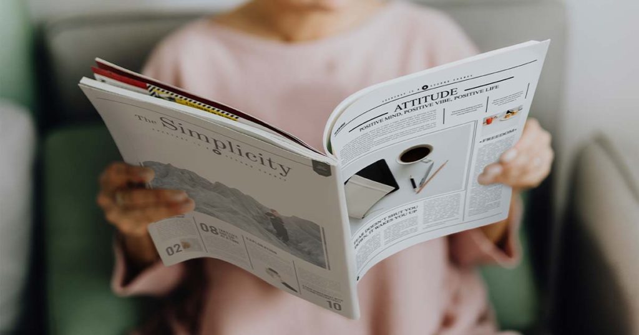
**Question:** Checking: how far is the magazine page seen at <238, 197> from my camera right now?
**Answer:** 80.6 cm

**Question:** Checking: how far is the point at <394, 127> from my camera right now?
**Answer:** 79.0 cm

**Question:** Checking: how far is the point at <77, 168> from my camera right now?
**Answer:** 109.6 cm

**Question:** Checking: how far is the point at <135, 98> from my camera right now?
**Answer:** 75.0 cm

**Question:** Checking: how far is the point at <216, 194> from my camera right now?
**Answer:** 81.8 cm

